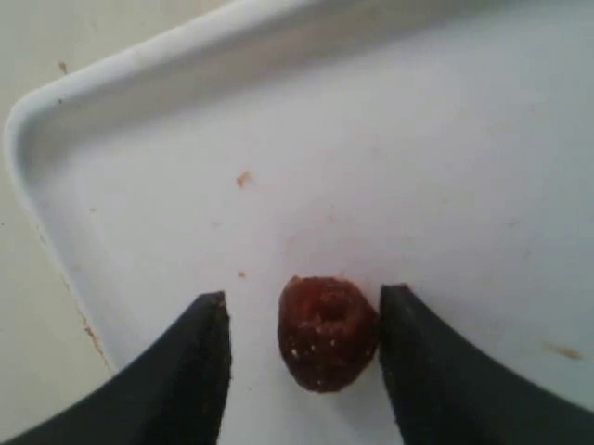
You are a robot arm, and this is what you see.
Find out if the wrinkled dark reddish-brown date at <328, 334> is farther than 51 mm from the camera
yes
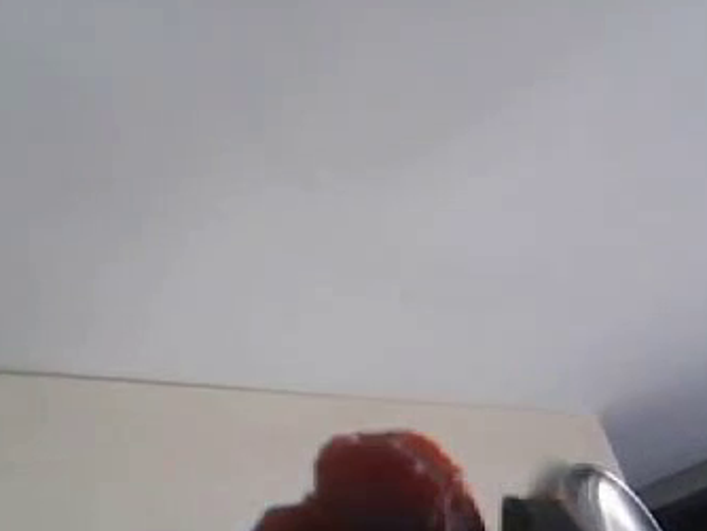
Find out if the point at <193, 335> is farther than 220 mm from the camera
yes
